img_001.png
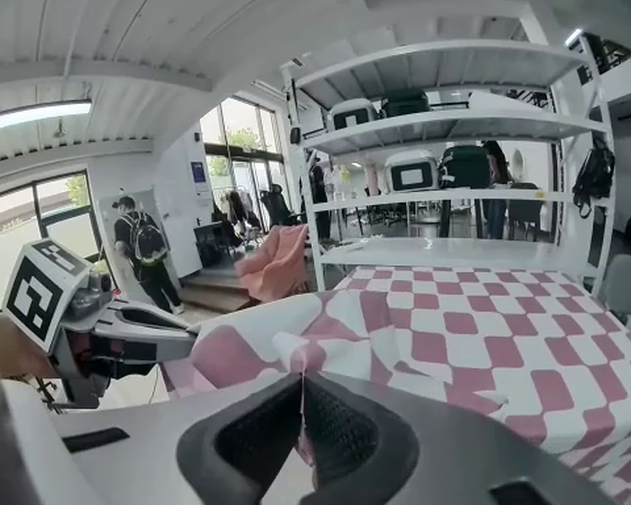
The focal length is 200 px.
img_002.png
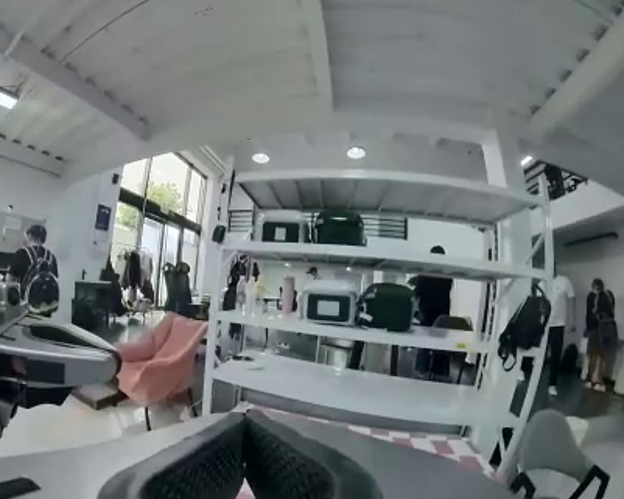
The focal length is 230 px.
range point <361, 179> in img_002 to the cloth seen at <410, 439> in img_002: 123.2 centimeters
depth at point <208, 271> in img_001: 319.9 centimeters
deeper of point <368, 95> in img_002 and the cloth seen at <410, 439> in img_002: point <368, 95> in img_002
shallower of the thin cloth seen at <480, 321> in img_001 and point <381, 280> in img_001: the thin cloth seen at <480, 321> in img_001
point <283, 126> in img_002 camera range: 208.5 centimeters
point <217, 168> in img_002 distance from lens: 690.0 centimeters
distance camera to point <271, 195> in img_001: 296.6 centimeters
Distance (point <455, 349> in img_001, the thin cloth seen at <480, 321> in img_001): 12.0 centimeters
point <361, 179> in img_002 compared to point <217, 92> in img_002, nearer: point <361, 179> in img_002
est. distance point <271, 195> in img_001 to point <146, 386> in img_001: 279.8 centimeters
